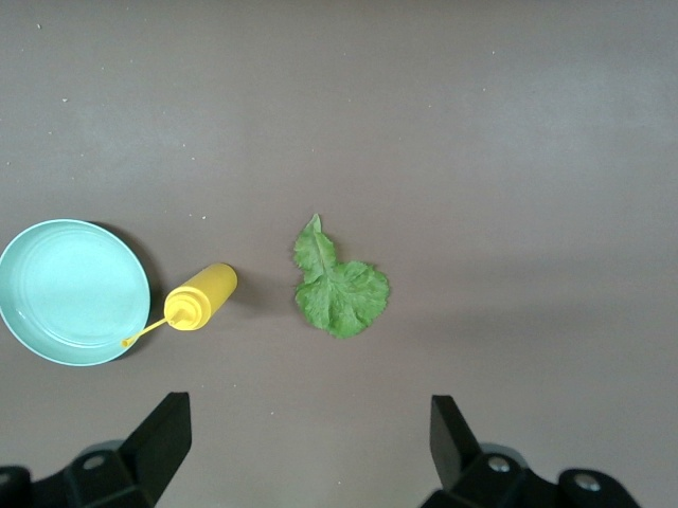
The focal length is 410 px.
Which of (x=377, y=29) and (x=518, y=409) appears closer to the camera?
(x=377, y=29)

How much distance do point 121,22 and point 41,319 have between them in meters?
0.402

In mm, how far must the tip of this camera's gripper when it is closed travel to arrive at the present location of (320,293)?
384

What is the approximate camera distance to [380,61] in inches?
20.10

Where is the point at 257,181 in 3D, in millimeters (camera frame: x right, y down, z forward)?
(-109, -97, 533)

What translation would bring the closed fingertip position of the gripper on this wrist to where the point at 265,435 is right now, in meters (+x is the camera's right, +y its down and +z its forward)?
(-0.100, 0.202, 0.431)

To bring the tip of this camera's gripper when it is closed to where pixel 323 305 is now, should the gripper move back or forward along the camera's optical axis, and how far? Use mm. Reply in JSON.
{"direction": "forward", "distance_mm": 383}

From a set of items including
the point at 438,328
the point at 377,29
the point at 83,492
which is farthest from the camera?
the point at 438,328

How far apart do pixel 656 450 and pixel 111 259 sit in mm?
822

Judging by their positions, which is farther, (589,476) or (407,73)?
(407,73)

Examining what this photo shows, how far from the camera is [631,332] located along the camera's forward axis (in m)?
0.571

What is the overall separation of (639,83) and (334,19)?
1.299ft

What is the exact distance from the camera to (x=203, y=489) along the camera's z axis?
609mm

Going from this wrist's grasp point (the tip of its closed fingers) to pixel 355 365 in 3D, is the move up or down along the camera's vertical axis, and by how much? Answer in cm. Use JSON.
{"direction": "down", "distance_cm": 9.5}

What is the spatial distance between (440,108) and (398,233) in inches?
6.60

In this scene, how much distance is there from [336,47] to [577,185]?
362 millimetres

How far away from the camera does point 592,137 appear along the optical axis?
52.9 cm

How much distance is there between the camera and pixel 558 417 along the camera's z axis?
592 millimetres

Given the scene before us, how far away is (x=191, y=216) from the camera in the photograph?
0.540 metres

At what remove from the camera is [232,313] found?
0.563 meters

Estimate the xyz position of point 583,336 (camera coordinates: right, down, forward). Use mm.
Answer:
(339, 113, 572)

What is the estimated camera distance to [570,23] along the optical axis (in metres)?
0.506

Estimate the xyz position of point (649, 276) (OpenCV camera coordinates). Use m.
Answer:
(0.424, 0.029, 0.558)

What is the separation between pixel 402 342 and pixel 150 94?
1.518 feet

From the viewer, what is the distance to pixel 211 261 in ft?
1.807

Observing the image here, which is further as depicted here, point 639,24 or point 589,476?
point 639,24

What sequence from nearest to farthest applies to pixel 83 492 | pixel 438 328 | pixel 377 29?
pixel 83 492
pixel 377 29
pixel 438 328
